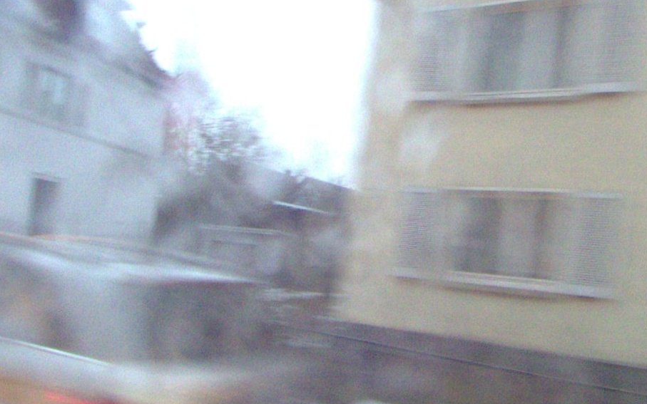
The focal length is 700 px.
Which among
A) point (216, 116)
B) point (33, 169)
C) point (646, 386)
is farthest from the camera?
point (216, 116)

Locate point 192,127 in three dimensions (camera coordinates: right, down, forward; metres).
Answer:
(-1.24, -0.66, 6.86)

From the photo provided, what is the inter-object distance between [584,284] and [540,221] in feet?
4.19

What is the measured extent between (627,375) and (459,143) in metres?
3.67

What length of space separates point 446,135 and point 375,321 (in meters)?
2.74

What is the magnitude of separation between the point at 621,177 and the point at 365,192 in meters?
3.65

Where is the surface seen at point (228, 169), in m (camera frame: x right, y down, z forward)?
(-4.95, -1.56, 37.52)

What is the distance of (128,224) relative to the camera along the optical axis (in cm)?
2668

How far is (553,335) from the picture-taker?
864 centimetres

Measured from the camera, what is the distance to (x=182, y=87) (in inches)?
261

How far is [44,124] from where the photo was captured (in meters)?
22.9

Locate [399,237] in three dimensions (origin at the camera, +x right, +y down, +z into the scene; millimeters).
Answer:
(1106, 503, 10127)

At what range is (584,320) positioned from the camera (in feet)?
27.7

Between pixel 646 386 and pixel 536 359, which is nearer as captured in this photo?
pixel 646 386

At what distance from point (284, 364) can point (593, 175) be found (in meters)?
6.26

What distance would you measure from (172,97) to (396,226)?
452 centimetres

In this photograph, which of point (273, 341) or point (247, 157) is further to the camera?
point (247, 157)

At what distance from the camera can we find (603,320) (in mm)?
8314

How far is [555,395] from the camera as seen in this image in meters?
7.48

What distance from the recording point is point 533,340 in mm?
8764

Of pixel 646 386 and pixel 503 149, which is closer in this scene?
pixel 646 386

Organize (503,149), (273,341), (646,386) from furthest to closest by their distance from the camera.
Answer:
1. (503,149)
2. (646,386)
3. (273,341)

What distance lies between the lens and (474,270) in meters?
9.84
